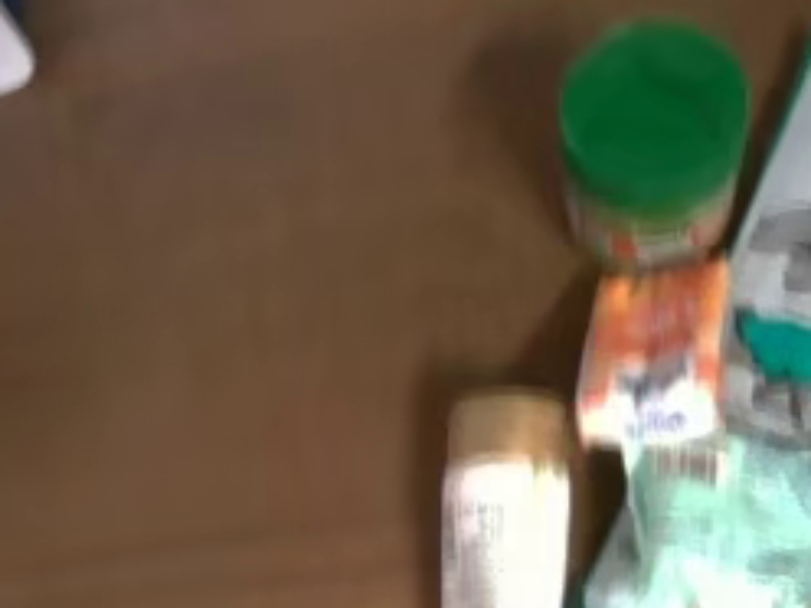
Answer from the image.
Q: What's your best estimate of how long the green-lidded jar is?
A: 88 millimeters.
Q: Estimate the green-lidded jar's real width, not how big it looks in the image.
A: 62 millimeters.
